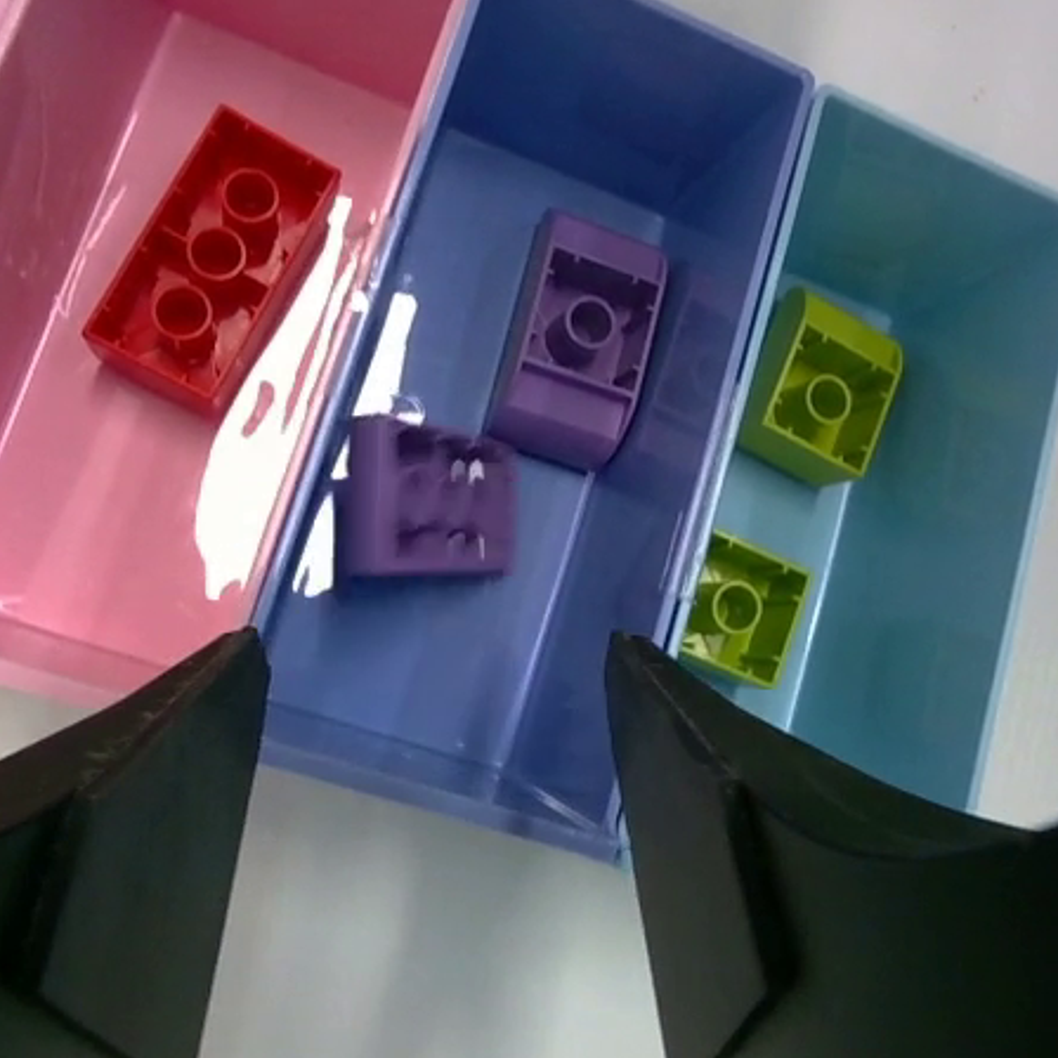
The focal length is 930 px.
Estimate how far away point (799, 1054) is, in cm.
7.0
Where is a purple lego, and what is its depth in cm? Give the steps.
Position in the image: (593, 284)
Edges: (549, 459), (609, 230)
Span in the image = √((609 − 549)² + (459 − 230)²) = 237 px
Physical span ≈ 6.0 cm
Depth = focal length × physical span / span in the image = 930 × 6.0 / 237 = 23.5 cm
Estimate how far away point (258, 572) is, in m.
0.16
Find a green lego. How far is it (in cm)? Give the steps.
Position in the image: (830, 371)
Edges: (791, 474), (848, 314)
Span in the image = √((848 − 791)² + (474 − 314)²) = 170 px
Physical span ≈ 4.5 cm
Depth = focal length × physical span / span in the image = 930 × 4.5 / 170 = 24.6 cm
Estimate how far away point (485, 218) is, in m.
0.25
